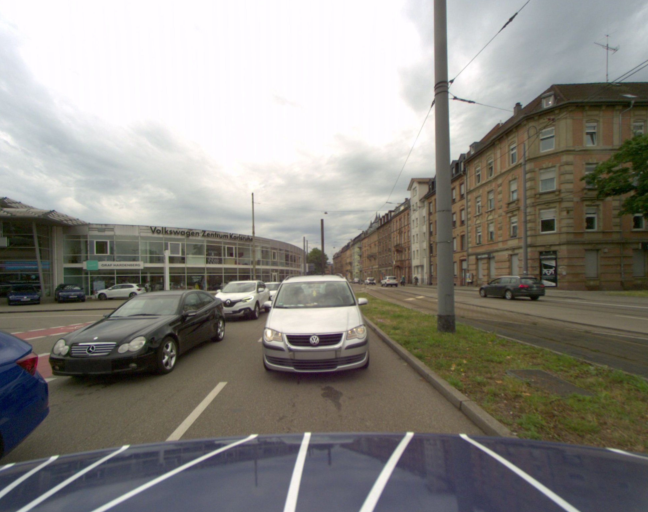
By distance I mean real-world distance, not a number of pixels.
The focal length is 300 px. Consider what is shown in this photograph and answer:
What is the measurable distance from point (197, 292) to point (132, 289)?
23.5 feet

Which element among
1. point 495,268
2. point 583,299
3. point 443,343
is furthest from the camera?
point 495,268

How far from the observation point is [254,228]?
38.3 metres

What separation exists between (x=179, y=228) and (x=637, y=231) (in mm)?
41831

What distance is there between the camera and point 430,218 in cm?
4846

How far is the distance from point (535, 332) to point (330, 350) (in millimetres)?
7443

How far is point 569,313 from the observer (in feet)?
43.6

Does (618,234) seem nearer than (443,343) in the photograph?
No

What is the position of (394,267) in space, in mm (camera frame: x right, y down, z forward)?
(15765, 2871, 70014)

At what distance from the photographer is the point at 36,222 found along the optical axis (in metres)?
24.9

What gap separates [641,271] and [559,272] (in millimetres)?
7023

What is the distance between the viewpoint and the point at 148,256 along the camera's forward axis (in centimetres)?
3088

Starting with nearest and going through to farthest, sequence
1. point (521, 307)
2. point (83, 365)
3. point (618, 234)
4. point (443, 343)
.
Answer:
1. point (83, 365)
2. point (443, 343)
3. point (521, 307)
4. point (618, 234)

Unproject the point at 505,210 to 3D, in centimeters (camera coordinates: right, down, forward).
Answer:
(1795, -432, 3179)

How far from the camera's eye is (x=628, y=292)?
871 inches

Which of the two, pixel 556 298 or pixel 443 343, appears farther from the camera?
pixel 556 298

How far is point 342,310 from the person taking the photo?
648cm

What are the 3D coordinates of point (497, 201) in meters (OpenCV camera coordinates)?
(17.96, -5.50, 33.45)

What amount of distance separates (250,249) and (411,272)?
32147 mm

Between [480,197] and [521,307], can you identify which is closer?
[521,307]

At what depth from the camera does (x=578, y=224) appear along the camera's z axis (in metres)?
26.6

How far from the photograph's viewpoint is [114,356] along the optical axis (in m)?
4.25

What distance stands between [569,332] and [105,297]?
3142 cm
